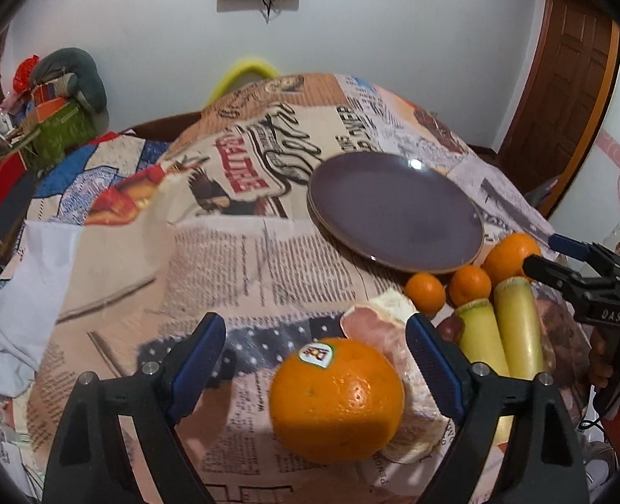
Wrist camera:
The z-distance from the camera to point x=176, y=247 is 19cm.
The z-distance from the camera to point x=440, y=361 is 7cm.
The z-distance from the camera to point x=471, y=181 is 33cm.
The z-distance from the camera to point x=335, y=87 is 51cm.
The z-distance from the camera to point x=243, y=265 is 19cm.
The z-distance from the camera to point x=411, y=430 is 11cm.
